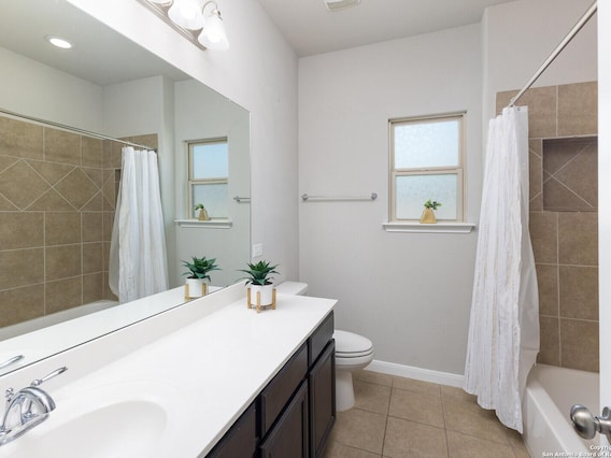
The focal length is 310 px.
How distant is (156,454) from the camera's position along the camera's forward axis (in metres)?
0.64

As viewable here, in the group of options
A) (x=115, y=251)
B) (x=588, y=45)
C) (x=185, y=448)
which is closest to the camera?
(x=185, y=448)

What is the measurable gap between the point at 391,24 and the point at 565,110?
4.31 ft

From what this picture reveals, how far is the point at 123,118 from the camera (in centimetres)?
112

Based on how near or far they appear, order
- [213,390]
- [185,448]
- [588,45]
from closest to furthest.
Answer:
[185,448]
[213,390]
[588,45]

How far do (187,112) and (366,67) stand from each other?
5.81ft

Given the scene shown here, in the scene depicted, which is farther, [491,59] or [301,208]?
[301,208]

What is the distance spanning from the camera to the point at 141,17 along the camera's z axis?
3.98 feet

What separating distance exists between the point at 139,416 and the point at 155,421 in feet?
0.19

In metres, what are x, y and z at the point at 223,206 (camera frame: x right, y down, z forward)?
(-0.46, -0.12, 1.70)

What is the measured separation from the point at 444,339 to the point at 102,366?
2354 millimetres

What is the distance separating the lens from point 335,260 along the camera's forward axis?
2759 mm

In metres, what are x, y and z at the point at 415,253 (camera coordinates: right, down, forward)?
(0.88, 0.20, 2.54)

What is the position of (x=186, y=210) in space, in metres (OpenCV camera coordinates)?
(-0.58, -0.09, 1.47)

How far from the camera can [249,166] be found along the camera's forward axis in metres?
1.94

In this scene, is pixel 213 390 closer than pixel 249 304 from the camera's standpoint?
Yes

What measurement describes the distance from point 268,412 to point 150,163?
3.46 feet

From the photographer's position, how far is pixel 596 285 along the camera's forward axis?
2116 mm

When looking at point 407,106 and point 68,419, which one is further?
point 407,106

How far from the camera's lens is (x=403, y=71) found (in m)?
2.53

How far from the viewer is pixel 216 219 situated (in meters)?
1.65

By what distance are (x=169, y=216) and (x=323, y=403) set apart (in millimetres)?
1208

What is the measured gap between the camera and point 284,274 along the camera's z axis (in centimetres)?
254
